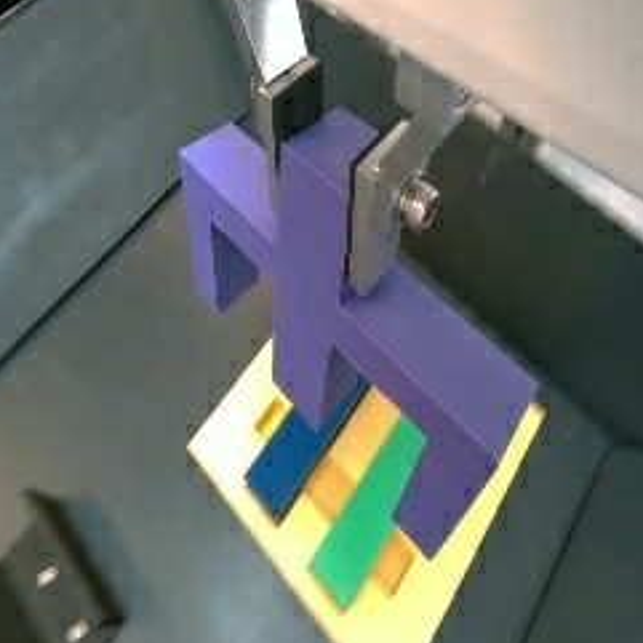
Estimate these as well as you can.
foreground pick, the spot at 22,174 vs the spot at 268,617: the spot at 268,617
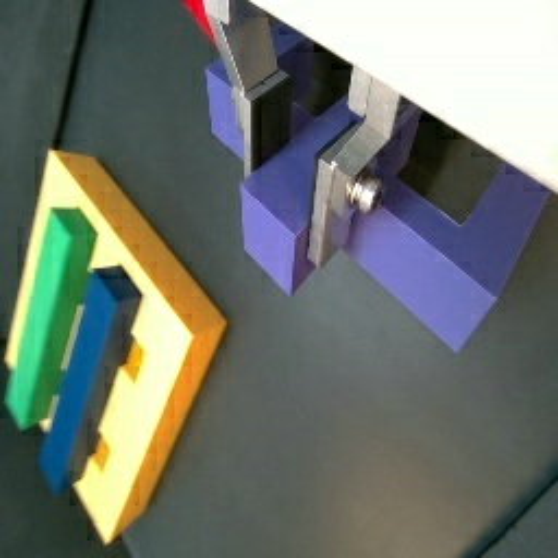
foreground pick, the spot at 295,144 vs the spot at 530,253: the spot at 295,144
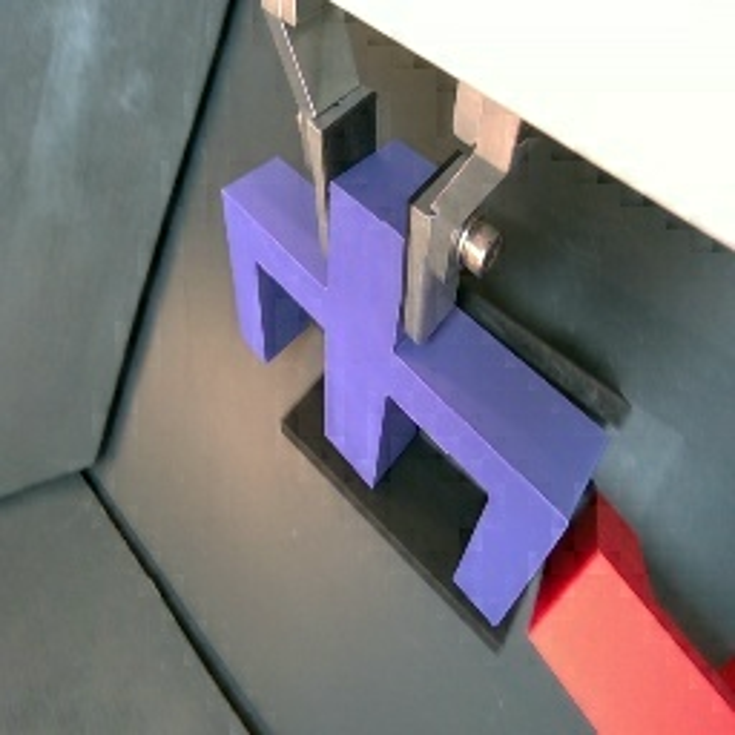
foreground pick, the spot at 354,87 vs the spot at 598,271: the spot at 354,87
